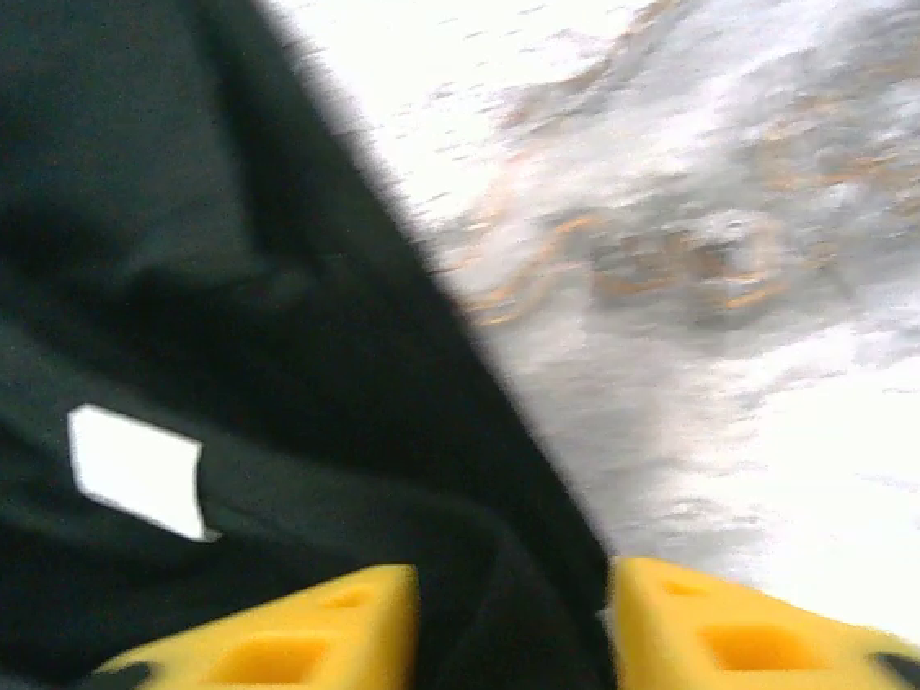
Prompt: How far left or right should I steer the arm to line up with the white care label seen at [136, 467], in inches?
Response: left by 3.1in

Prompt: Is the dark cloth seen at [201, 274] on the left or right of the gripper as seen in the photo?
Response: left

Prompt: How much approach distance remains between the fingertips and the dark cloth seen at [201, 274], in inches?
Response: approx. 2.6in

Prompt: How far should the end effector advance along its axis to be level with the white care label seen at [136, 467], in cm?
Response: approx. 4.1cm

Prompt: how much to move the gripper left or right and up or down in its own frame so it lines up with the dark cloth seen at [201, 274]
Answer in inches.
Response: left by 2.7in and up by 1.1in

